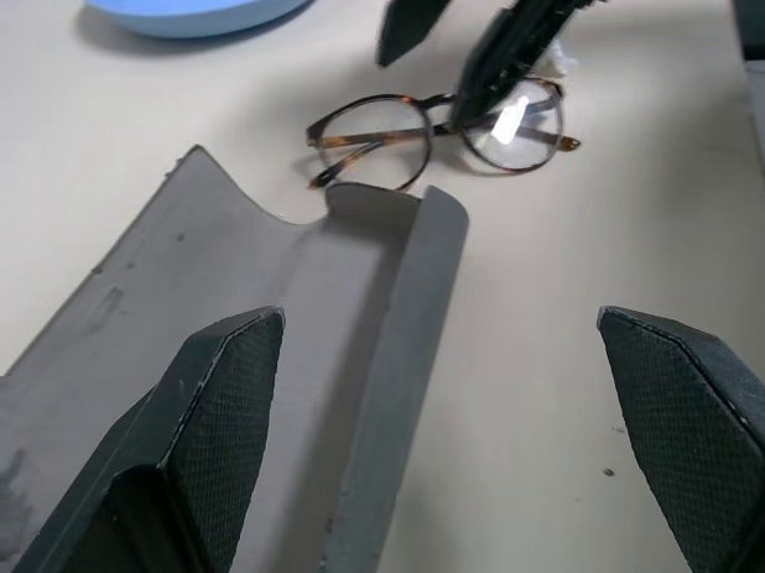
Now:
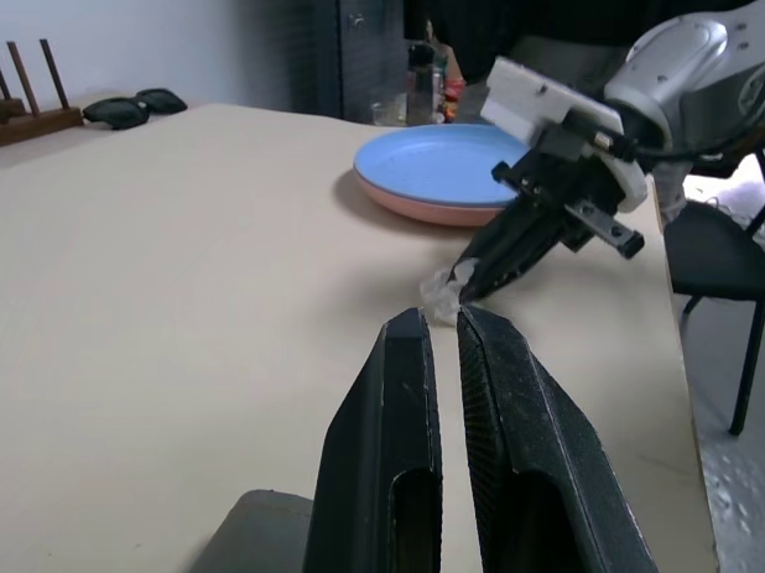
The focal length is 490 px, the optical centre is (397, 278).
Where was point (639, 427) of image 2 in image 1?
[703, 129]
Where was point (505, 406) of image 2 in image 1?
on the gripper
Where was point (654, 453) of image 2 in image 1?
[718, 147]
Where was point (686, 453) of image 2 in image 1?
[749, 143]
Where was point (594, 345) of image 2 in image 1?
[657, 67]
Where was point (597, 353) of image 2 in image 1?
[659, 73]
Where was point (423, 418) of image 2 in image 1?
on the gripper
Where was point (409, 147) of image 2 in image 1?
out of view
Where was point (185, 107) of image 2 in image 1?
out of view
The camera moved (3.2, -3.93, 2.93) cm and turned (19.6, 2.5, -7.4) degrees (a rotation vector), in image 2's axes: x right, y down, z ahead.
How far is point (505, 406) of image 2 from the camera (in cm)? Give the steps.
Same point in image 1: it moves with the camera, so can't triangulate
Depth ~ 6.6 cm
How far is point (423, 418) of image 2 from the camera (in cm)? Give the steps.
Same point in image 1: it moves with the camera, so can't triangulate
Depth ~ 6.4 cm
